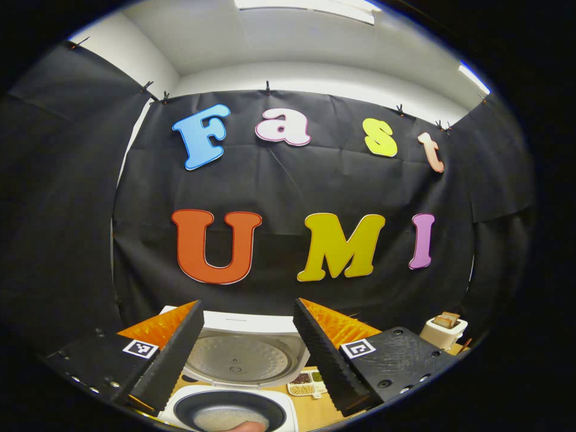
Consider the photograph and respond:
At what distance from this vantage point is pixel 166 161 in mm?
651

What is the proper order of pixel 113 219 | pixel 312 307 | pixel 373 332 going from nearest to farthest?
pixel 373 332
pixel 312 307
pixel 113 219

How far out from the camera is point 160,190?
24.53 inches

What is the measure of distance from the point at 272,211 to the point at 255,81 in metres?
0.844

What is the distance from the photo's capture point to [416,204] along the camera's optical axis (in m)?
0.744

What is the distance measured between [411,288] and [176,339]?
0.981 meters

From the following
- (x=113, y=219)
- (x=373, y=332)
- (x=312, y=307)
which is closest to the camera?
(x=373, y=332)

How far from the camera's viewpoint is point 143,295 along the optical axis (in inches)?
21.05

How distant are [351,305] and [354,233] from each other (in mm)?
341

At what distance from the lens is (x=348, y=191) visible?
0.717m

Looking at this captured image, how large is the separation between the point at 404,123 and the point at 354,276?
945 mm

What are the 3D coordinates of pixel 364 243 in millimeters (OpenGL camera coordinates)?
(307, -119, -714)

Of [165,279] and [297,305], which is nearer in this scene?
[297,305]

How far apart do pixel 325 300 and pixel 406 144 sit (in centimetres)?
90.8

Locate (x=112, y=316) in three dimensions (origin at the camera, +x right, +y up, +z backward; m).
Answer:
(-0.694, -0.481, -0.421)

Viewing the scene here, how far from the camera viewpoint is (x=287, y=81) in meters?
0.824

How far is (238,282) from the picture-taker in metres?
0.625

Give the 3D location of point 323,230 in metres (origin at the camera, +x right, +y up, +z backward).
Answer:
(0.130, -0.060, -0.694)

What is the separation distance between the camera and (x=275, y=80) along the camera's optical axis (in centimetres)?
82.1

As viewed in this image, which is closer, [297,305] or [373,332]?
[373,332]

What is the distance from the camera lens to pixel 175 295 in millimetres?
562

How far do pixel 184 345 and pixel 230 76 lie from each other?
50.95 inches

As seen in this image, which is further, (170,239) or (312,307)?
(170,239)
